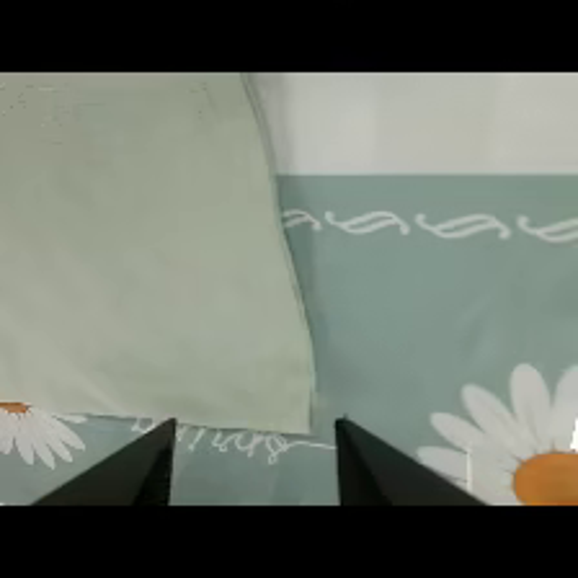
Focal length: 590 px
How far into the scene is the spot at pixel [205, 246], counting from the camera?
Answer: 267 millimetres
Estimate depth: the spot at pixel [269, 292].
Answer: 265 millimetres
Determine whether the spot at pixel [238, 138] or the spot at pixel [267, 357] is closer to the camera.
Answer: the spot at pixel [238, 138]
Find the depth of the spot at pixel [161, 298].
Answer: 291 millimetres
